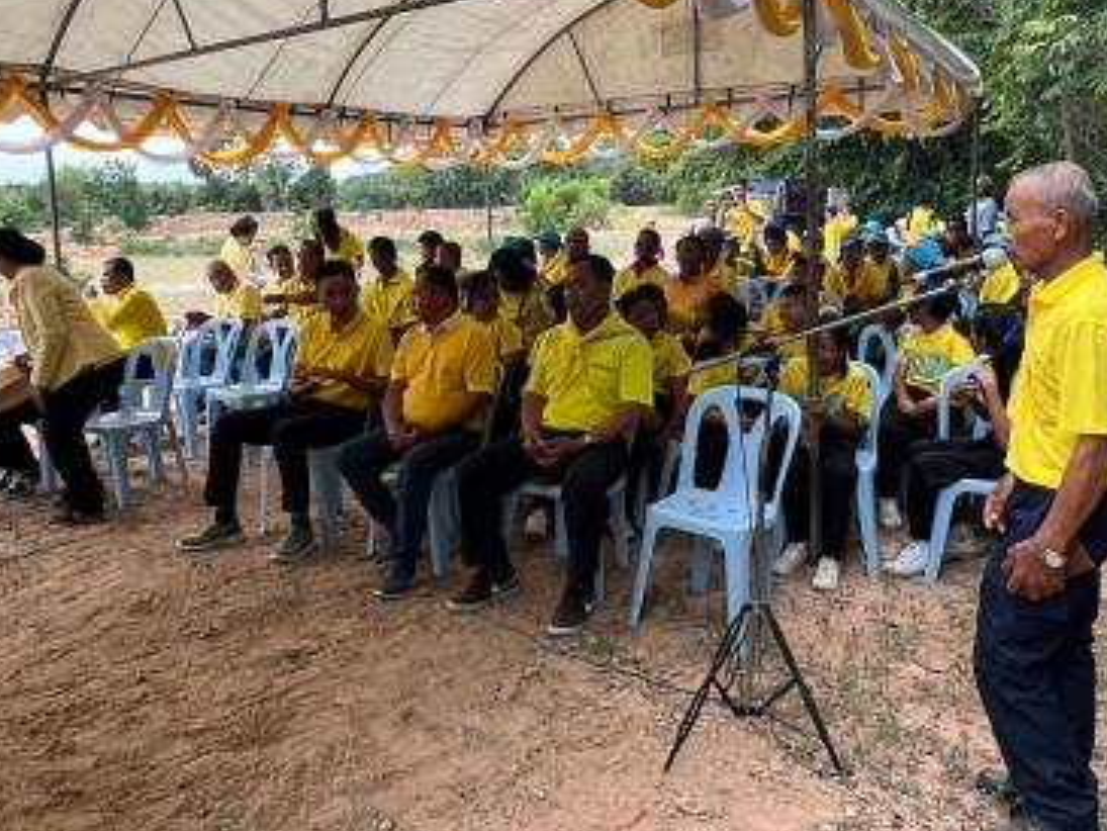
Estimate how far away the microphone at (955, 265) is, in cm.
243.5
